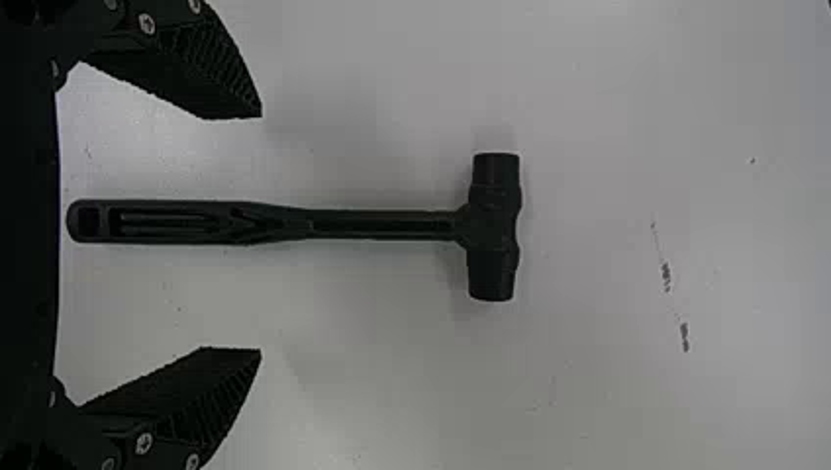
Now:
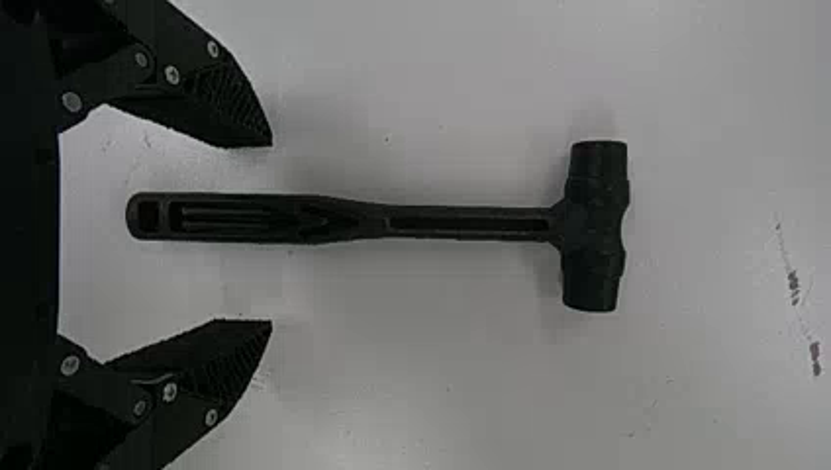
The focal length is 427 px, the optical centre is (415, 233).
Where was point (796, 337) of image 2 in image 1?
[669, 319]
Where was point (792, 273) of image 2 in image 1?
[665, 264]
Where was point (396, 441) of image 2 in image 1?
[326, 420]
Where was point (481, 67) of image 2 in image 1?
[395, 86]
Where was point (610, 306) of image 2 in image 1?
[507, 296]
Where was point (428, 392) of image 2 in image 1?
[353, 375]
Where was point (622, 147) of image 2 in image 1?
[514, 158]
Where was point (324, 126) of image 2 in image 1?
[255, 138]
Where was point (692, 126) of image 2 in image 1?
[580, 139]
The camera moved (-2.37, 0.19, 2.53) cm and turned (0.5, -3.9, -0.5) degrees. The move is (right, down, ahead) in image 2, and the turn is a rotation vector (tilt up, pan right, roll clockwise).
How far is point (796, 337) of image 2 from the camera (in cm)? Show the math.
Match in image 1: (669, 319)
Lens distortion: small
With the camera's turn undone = (669, 319) rotated by (-0.5, 3.9, 0.5) degrees = (710, 329)
Shift in x = 710 - 796 = -86 px
Pixels from centre = 710 - 415 = 295 px
Depth = (focal length · move right - pixels from centre · move ahead) / shift = (427 · (-2.37) - 295 · 2.53) / (-86) = (-1011.99 - 746.35) / (-86) = -1758.34 / (-86) = 20.4 cm
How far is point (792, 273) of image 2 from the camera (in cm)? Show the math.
Match in image 1: (665, 264)
Lens distortion: small
With the camera's turn undone = (665, 264) rotated by (-0.5, 3.9, 0.5) degrees = (706, 272)
Shift in x = 706 - 792 = -86 px
Pixels from centre = 706 - 415 = 291 px
Depth = (focal length · move right - pixels from centre · move ahead) / shift = (427 · (-2.37) - 291 · 2.53) / (-86) = (-1011.99 - 736.23) / (-86) = -1748.22 / (-86) = 20.3 cm
